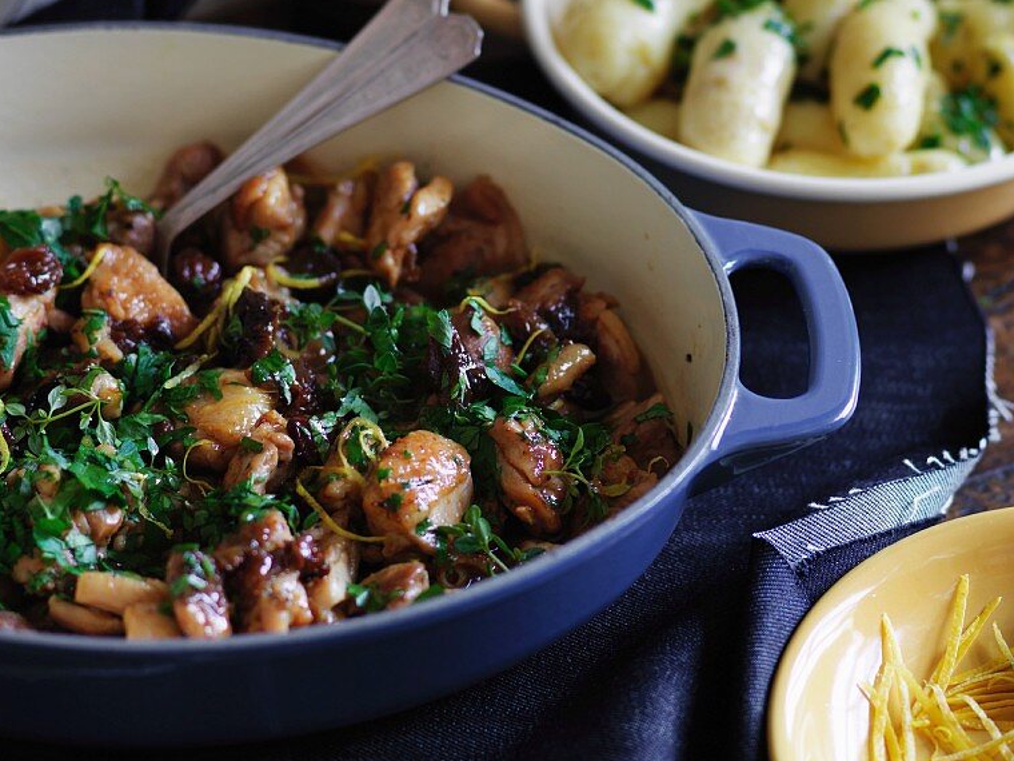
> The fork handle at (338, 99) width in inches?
0.8 inches
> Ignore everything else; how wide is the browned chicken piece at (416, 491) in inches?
1.4 inches
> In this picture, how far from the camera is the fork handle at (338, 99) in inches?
27.4 inches
